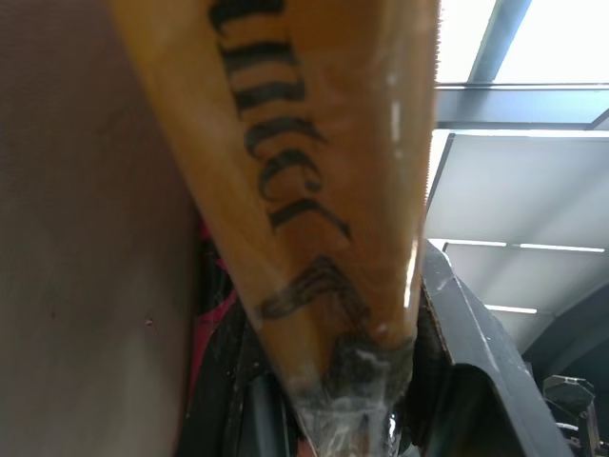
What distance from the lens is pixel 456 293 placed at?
0.229ft

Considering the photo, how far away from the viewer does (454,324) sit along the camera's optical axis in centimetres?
6.5

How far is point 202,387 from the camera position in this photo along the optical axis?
0.065 m

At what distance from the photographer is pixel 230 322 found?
7.2 cm

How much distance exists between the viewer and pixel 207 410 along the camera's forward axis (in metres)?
0.062

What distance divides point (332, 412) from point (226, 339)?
0.075ft

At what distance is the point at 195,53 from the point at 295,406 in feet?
0.184

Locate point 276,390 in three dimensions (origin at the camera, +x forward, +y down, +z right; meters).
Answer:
(0.064, 0.028, -0.005)

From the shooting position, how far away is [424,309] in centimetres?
6.6

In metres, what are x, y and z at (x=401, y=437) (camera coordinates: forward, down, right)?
(0.070, 0.039, 0.018)

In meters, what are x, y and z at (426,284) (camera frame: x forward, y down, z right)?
(0.070, 0.010, 0.023)

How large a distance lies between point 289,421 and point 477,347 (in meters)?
0.035

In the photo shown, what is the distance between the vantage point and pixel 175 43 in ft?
0.135

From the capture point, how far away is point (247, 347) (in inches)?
2.66

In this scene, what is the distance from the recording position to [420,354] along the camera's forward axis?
0.063 metres
